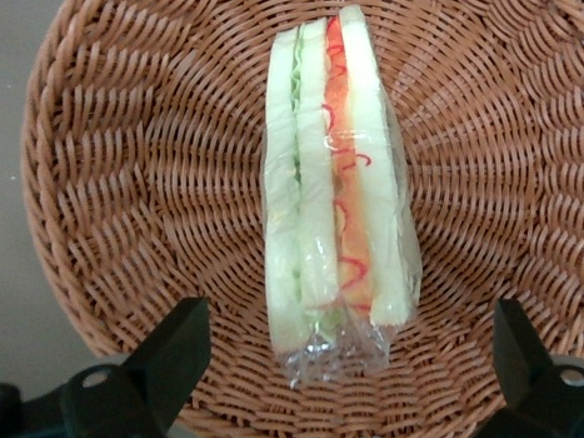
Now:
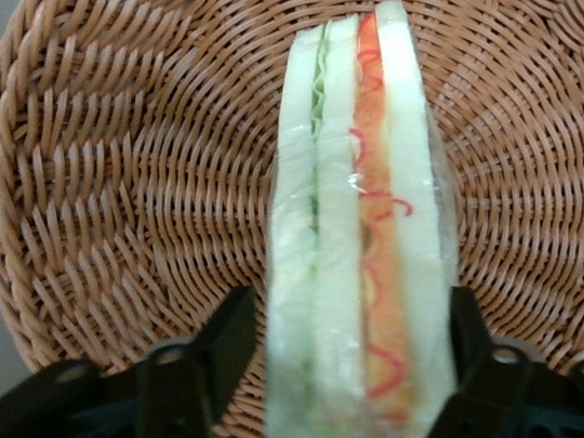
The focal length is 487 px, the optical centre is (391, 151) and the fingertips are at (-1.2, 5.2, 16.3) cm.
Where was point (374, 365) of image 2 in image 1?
[344, 269]
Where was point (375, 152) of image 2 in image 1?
[342, 120]
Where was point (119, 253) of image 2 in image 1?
[135, 223]
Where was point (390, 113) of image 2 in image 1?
[353, 91]
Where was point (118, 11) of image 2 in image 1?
[132, 21]
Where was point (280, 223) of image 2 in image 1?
[271, 176]
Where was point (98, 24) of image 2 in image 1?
[117, 32]
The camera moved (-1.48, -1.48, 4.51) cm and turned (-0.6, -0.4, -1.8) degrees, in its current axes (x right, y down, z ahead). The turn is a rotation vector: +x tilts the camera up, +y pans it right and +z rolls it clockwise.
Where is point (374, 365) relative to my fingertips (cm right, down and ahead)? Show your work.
Match in image 1: (344, 269)
Lens distortion: small
Without the rotation = (344, 269) rotated by (0.6, 0.4, 1.8) degrees = (344, 262)
Disparity in y = 262 - 365 = -103 px
Pixels from centre = 262 - 151 = 111 px
Depth = (focal length × move down - pixels from centre × move ahead) / disparity = (487 × (-1.48) - 111 × 4.51) / (-103) = (-720.76 - 500.61) / (-103) = -1221.37 / (-103) = 11.9 cm
Right of the camera = (x - centre x) × depth / focal length = (374 - 391) × 11.9 / 487 = -0.4 cm
Down from the camera = (y - centre y) × depth / focal length = (365 - 151) × 11.9 / 487 = 5.2 cm
From the fingertips = (right, down, depth) - fingertips = (-0.4, 5.2, 11.9) - (-1.2, 5.2, 16.3) = (0.8, 0.0, -4.4) cm
Between the fingers? maybe
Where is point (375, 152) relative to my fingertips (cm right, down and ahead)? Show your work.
Match in image 1: (342, 120)
Lens distortion: small
Without the rotation = (342, 120) rotated by (0.6, 0.4, 1.8) degrees = (346, 113)
Disparity in y = 113 - 152 = -39 px
Pixels from centre = 113 - 151 = -38 px
Depth = (focal length × move down - pixels from centre × move ahead) / disparity = (487 × (-1.48) - (-38) × 4.51) / (-39) = (-720.76 - (-171.38)) / (-39) = -549.38 / (-39) = 14.1 cm
Right of the camera = (x - centre x) × depth / focal length = (375 - 391) × 14.1 / 487 = -0.5 cm
Down from the camera = (y - centre y) × depth / focal length = (152 - 151) × 14.1 / 487 = 0.0 cm
From the fingertips = (right, down, depth) - fingertips = (-0.5, 0.0, 14.1) - (-1.2, 5.2, 16.3) = (0.7, -5.2, -2.2) cm
Between the fingers? no
